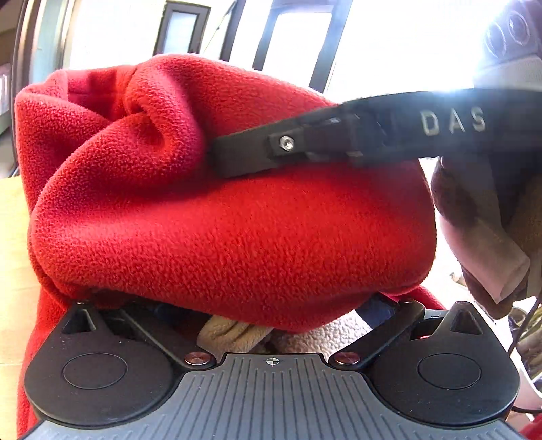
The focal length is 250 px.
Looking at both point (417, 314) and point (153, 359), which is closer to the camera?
point (153, 359)

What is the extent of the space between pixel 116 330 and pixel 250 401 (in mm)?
64

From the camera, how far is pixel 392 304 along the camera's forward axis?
0.096 m

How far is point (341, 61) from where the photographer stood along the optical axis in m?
1.063

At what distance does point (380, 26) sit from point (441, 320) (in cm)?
130.0

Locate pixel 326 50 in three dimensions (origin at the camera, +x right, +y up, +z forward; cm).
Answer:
(29.2, 88.1, 105.1)

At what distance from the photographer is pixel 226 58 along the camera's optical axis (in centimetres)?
193.2

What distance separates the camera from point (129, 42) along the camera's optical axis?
57.28 inches

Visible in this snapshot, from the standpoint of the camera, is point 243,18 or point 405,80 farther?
point 243,18

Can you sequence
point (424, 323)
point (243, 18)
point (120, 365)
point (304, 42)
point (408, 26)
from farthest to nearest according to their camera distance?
point (243, 18)
point (304, 42)
point (408, 26)
point (424, 323)
point (120, 365)

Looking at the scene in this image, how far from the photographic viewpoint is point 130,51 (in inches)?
59.71

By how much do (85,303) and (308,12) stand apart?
171.8cm

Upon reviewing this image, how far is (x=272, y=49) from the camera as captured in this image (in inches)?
58.18

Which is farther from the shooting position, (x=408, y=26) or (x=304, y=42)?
(x=304, y=42)

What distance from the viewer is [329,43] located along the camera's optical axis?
3.360ft

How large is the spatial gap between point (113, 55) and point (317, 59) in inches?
65.32

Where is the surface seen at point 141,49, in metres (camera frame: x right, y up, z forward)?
(-1.083, 1.463, 1.559)

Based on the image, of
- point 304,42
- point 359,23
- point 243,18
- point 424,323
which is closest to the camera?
point 424,323

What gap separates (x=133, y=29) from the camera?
1.391 meters

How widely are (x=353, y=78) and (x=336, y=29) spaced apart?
0.288m

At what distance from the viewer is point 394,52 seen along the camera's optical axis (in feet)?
2.728

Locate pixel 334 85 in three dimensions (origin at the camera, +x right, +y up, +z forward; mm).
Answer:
(335, 709, 1138)

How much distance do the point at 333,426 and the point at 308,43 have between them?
161.0cm
